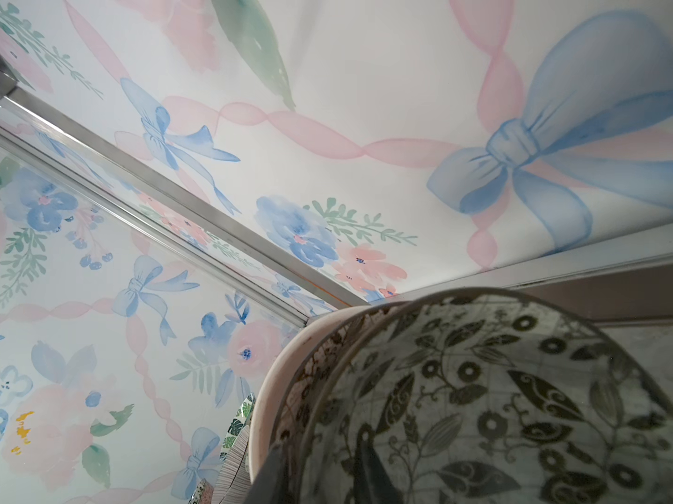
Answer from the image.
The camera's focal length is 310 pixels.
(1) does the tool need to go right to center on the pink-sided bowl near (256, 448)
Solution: No.
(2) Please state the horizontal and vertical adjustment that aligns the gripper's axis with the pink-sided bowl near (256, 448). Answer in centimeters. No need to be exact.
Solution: Left 3cm / down 3cm.
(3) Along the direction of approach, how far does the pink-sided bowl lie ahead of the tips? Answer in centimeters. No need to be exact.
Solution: 3cm.
